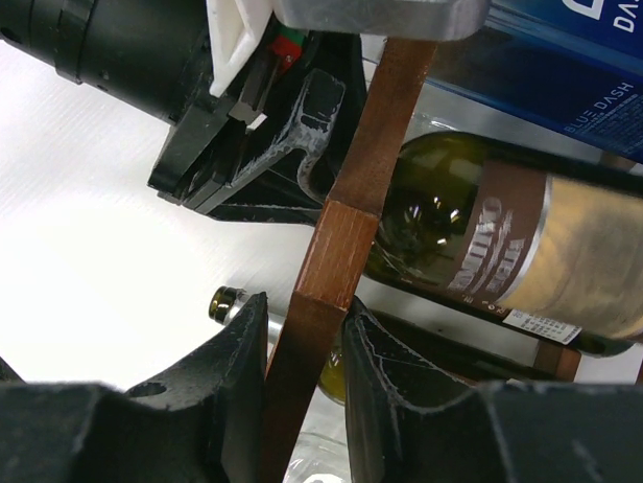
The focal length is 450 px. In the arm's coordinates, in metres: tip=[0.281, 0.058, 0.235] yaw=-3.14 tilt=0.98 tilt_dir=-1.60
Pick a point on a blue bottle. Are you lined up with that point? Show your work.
Blue bottle: pixel (623, 72)
Going straight down, the gripper lands at: (304, 303)
Error right in the image ≈ 0.137 m
Error up in the image ≈ 0.097 m
Image right, in the arm's axes = (cos(yaw), sin(yaw)) = (cos(-3.14), sin(-3.14)) = (-1.000, -0.002)
Image up, in the arm's axes = (-sin(yaw), cos(yaw)) = (0.002, -1.000)
Move = error right × image right + error up × image up = 0.137 × (-1.000, -0.002) + 0.097 × (0.002, -1.000) = (-0.137, -0.097) m
Goal = tip + move = (0.281, 0.058) + (-0.137, -0.097) = (0.144, -0.039) m
Distance to move = √((-0.137)² + (-0.097)²) = 0.168 m
Lined up (within 0.02 m)? 0.168 ≥ 0.02, so no
